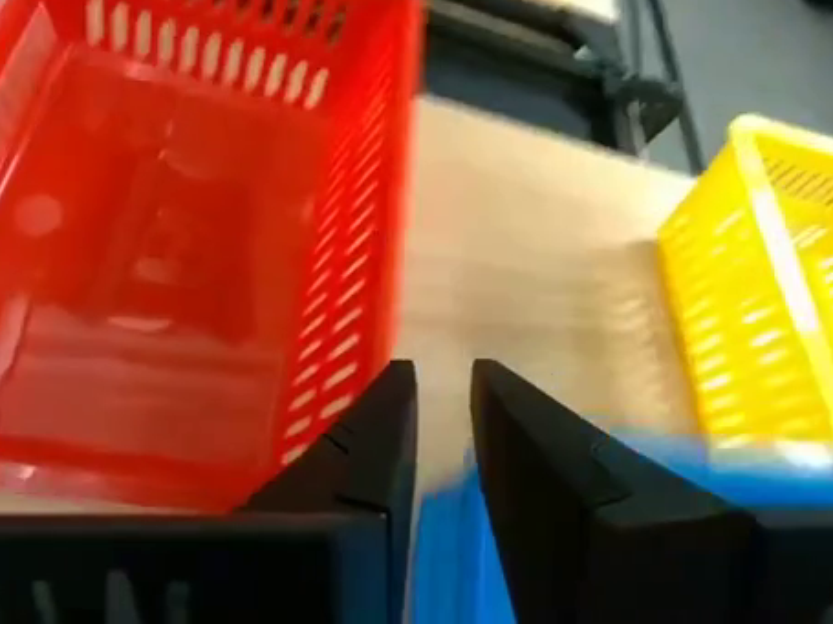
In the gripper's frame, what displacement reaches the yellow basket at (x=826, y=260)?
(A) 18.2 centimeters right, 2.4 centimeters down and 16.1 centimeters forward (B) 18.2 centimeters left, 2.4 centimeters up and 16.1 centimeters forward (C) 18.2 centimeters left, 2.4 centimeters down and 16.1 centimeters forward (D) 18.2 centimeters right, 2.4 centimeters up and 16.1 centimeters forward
(A)
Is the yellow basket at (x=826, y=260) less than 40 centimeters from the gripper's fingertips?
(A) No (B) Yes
(B)
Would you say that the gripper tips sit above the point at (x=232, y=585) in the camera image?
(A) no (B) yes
(B)
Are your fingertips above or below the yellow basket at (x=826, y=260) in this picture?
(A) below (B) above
(A)
